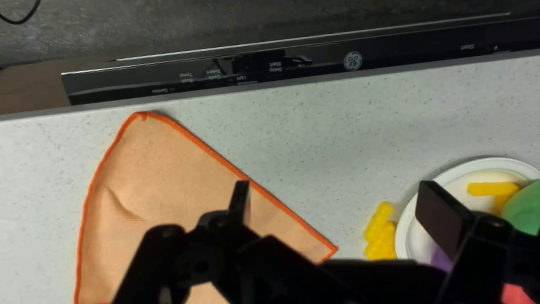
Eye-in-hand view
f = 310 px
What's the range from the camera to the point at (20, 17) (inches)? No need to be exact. 43 inches
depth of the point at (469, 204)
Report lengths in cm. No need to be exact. 35 centimetres
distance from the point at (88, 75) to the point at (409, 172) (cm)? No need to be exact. 36 centimetres
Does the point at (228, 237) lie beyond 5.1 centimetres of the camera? Yes
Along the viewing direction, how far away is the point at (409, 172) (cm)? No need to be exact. 34 centimetres
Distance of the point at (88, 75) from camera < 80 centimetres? Yes
